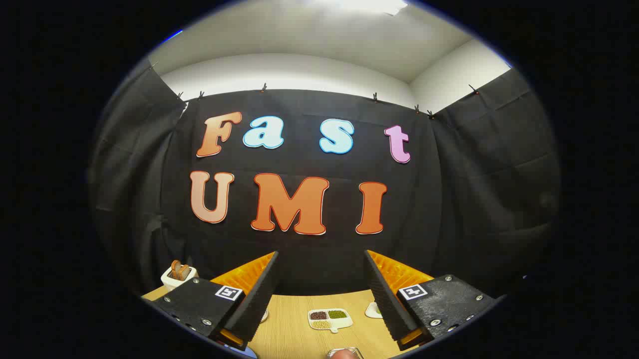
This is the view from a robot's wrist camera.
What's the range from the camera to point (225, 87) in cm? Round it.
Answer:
90cm
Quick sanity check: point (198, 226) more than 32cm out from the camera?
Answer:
yes
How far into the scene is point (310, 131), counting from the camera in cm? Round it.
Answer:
80cm
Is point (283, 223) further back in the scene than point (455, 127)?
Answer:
no
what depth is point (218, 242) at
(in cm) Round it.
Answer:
66cm
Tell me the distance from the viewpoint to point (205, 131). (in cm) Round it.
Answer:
73cm
